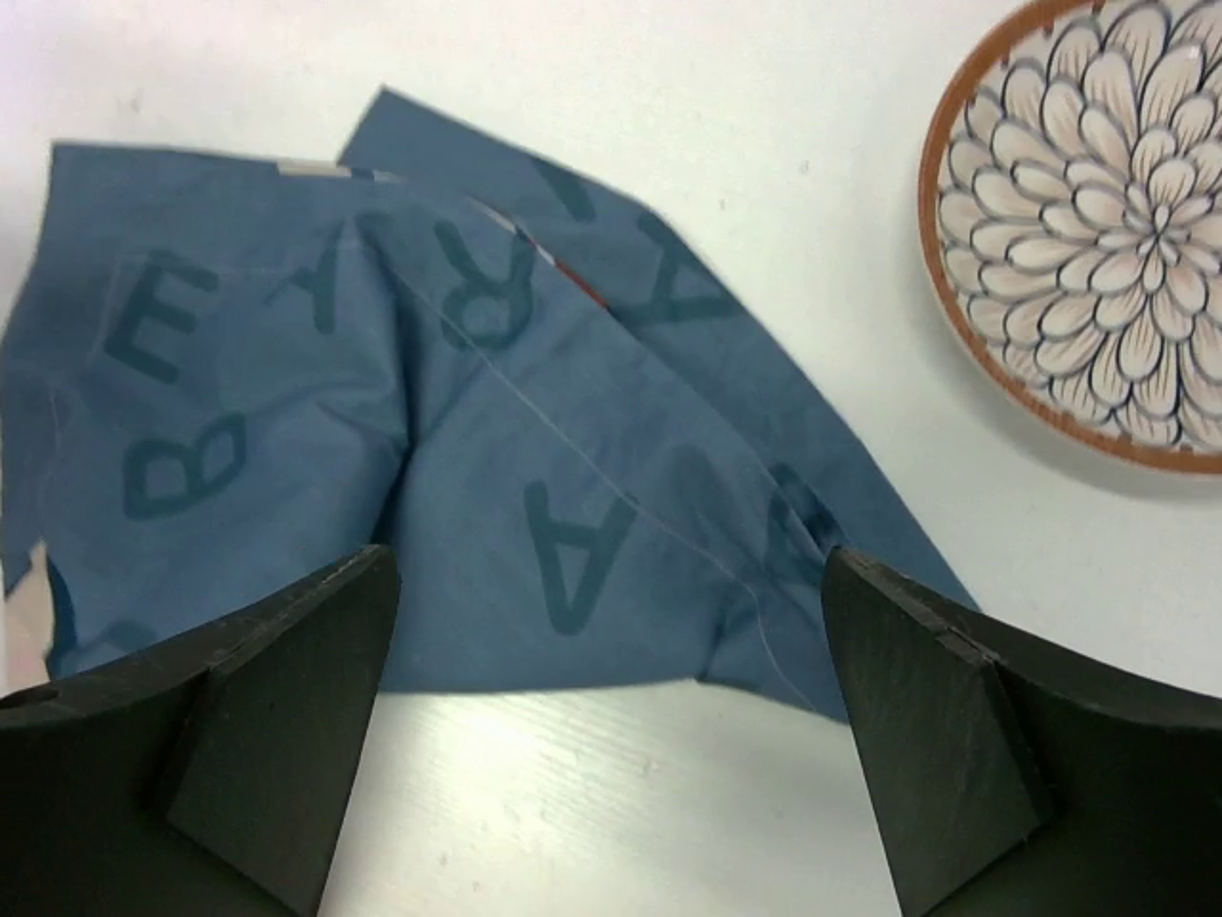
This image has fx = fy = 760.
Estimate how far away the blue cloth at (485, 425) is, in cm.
33.6
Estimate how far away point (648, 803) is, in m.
0.300
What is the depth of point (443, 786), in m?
0.310
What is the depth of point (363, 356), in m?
0.326
